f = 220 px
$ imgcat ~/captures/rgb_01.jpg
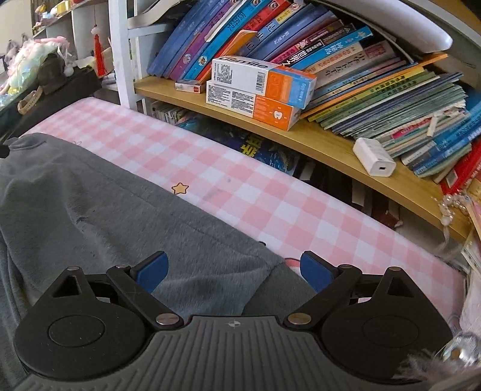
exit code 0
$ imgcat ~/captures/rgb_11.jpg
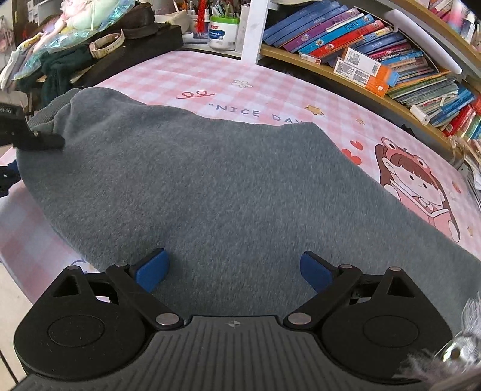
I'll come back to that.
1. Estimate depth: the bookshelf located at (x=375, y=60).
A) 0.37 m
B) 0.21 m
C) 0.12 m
A)
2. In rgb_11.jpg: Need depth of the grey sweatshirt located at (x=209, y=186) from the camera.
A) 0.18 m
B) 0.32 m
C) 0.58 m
A)
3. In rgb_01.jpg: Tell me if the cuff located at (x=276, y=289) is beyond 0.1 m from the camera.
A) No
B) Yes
B)
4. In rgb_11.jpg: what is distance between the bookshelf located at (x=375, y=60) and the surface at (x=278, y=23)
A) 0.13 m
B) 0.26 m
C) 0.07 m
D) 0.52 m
B)
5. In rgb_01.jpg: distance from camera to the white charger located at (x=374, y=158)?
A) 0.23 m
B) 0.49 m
A)
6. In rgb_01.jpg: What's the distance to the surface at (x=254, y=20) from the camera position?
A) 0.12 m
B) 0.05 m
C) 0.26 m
C)
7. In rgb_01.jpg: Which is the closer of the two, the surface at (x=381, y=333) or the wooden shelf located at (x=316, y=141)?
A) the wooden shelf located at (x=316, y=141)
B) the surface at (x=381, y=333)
B)
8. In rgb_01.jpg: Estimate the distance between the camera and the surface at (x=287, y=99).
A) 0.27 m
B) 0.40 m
A)
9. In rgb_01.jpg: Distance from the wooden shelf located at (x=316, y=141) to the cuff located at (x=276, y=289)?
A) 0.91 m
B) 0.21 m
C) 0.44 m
B)
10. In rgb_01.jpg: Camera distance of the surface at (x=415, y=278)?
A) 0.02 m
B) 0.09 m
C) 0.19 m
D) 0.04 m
C)
